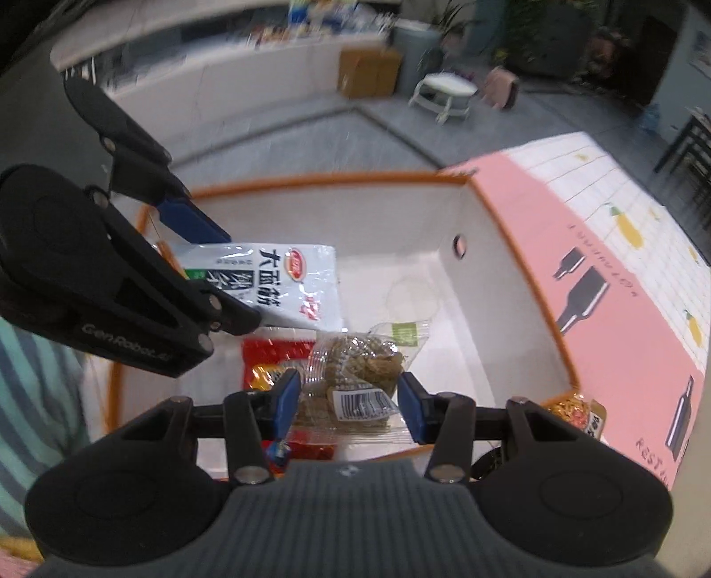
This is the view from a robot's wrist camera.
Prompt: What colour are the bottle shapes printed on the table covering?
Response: The printed bottle shapes are dark grey.

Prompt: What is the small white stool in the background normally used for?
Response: Sitting on.

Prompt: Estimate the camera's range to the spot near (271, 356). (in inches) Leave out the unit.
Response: 11

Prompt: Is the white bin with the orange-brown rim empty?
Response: No, it has packets in it.

